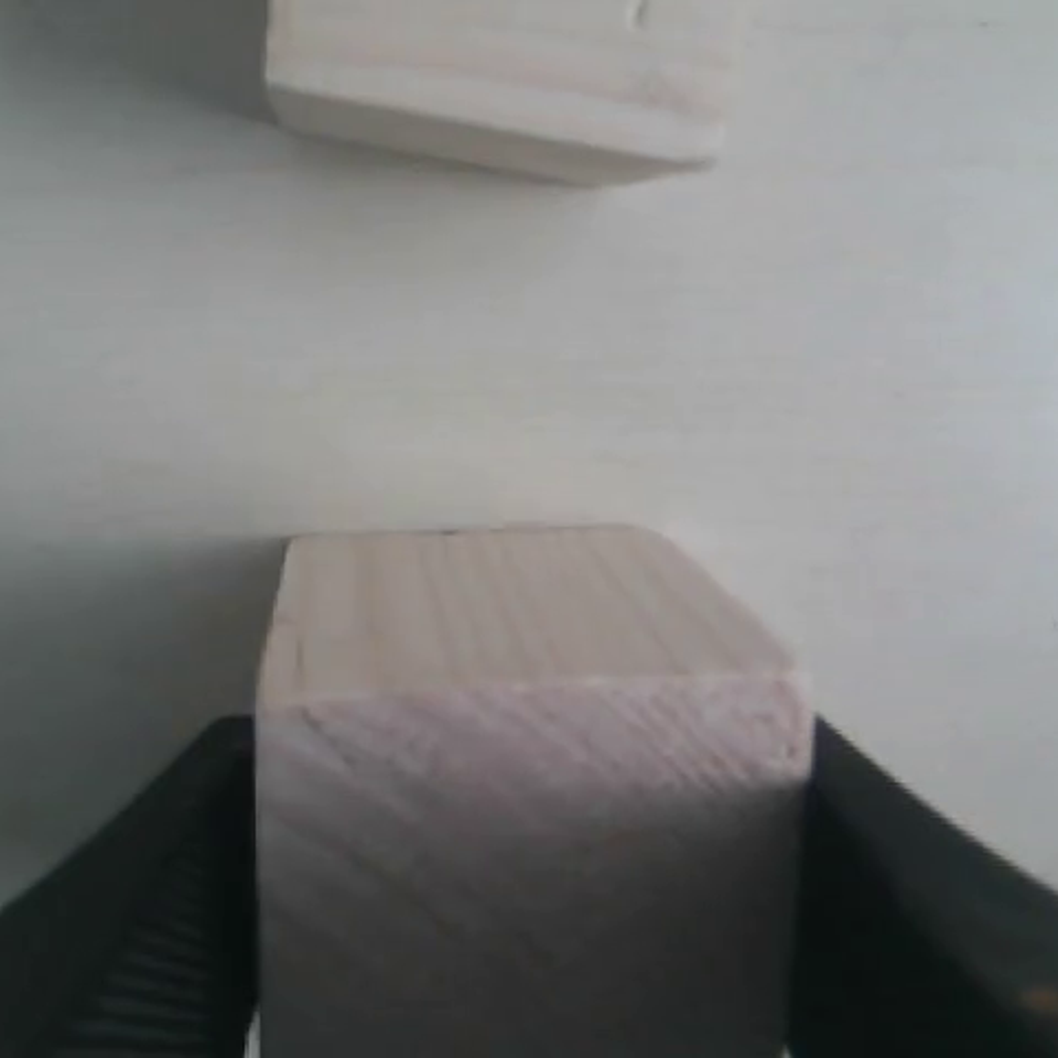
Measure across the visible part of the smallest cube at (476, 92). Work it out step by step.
Actual size ≈ 4.0 cm
Endpoints: (267, 92), (724, 92)
Size in pixels = 724 - 267 = 457 px
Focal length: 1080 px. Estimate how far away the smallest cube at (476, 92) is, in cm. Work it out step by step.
Depth = focal length * actual size / size in pixels = 1080 * 4.0 / 457 = 9.5 cm
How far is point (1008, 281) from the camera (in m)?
0.14
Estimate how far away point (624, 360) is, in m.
0.14
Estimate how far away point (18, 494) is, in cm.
13.4
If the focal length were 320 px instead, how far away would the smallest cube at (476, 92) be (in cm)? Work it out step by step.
Depth = focal length * actual size / size in pixels = 320 * 4.0 / 457 = 2.8 cm
